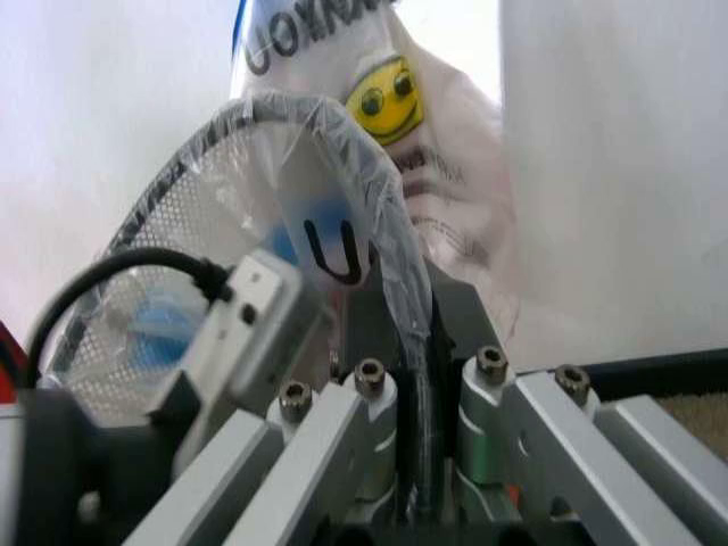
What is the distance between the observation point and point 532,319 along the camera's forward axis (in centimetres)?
46.8

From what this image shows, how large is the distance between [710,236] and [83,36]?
2.351 feet

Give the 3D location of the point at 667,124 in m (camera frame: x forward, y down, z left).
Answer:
(0.348, -0.109, -0.293)

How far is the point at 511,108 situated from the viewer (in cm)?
37.2

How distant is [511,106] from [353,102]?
0.526 feet

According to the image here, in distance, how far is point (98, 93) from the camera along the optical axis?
17.99 inches

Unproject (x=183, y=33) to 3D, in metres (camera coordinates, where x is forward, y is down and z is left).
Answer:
(0.405, -0.202, 0.196)

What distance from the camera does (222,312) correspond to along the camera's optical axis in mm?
146

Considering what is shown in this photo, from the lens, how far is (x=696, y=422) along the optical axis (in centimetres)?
43.9

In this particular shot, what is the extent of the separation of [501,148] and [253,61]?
0.235 m

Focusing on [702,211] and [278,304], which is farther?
[702,211]

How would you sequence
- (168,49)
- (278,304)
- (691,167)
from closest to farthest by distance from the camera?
(278,304)
(691,167)
(168,49)

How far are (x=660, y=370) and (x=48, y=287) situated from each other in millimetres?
936

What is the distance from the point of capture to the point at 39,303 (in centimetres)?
65.8

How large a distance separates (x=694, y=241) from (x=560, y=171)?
155 millimetres

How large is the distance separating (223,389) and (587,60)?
0.381 m

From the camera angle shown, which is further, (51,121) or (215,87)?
(51,121)

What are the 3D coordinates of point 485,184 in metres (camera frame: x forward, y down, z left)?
(0.306, -0.057, -0.104)

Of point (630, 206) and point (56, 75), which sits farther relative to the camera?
point (56, 75)

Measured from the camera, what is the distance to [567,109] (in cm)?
36.0

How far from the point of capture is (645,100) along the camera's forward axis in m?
0.344

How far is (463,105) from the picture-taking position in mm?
290

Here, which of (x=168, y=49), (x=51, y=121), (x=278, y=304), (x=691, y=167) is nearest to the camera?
(x=278, y=304)
